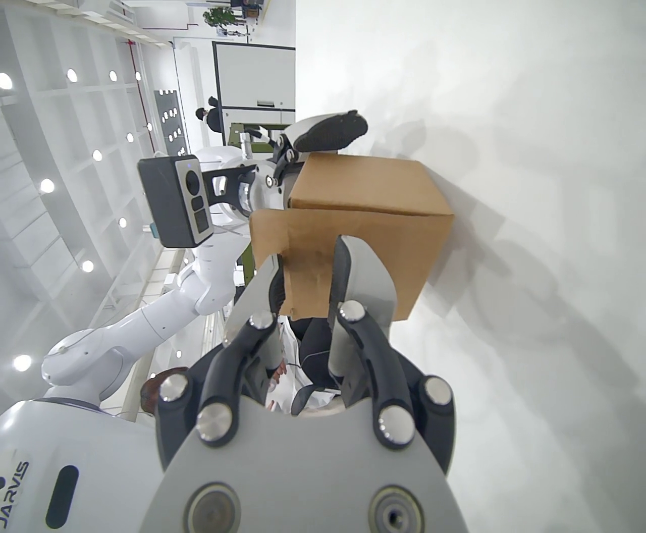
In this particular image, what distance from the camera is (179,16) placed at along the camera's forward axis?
4078 mm

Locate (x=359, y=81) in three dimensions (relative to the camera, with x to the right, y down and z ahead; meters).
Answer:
(0.041, -0.176, 0.237)

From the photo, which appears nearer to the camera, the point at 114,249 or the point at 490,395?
the point at 490,395

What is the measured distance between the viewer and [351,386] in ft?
0.264

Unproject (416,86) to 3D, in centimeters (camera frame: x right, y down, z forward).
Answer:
(6.8, -11.8, 16.1)

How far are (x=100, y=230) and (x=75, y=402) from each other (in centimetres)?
568.9

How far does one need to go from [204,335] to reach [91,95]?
5.508 m

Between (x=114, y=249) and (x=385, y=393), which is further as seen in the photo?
(x=114, y=249)

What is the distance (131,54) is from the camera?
488.5 centimetres

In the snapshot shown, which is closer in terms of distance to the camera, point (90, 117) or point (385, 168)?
point (385, 168)

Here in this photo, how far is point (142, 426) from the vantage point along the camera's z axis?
376 mm

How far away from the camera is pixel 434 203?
13.0cm

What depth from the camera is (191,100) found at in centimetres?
524.2

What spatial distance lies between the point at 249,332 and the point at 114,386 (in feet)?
1.957

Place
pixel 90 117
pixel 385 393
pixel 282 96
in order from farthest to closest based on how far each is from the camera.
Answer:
pixel 90 117 → pixel 282 96 → pixel 385 393

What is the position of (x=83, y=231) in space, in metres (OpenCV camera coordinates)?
(-4.273, -0.411, 4.096)

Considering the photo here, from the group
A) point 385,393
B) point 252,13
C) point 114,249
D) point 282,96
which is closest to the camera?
point 385,393

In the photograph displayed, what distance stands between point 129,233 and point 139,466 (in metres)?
6.485

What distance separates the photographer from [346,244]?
0.105 metres

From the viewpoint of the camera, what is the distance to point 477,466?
0.142 metres

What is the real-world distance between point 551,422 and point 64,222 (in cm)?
581.8

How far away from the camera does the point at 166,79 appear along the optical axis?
5137 millimetres

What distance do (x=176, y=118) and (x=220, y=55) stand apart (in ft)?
18.550
